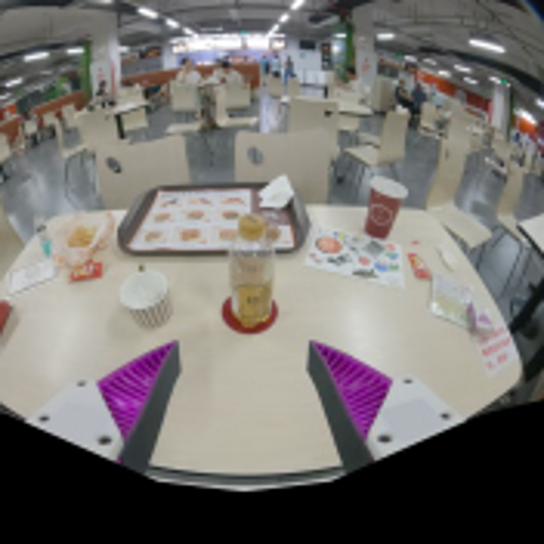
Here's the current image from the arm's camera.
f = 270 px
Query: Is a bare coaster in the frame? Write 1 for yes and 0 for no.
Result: 0
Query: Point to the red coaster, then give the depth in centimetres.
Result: [251, 329], 41 centimeters
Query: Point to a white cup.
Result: [143, 295]
